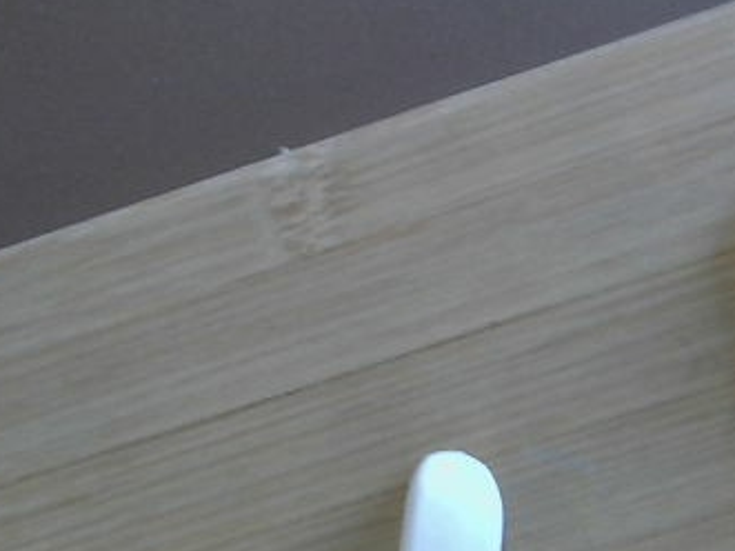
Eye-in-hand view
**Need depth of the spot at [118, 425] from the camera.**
Around 0.189m.

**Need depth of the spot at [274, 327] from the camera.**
Around 0.188m.

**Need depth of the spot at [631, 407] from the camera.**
Around 0.186m.

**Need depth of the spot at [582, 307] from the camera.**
Around 0.185m.

